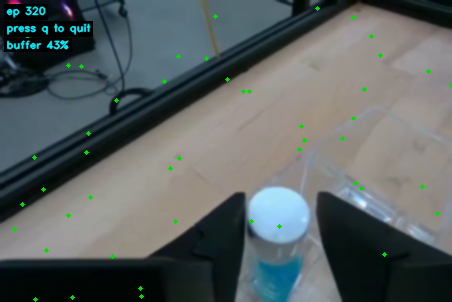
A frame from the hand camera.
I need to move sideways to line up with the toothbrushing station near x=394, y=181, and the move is 0.10 m to the right.
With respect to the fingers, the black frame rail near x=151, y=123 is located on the left.
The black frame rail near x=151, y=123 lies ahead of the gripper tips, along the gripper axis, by 0.15 m.
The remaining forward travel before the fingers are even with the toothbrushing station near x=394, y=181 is 0.10 m.
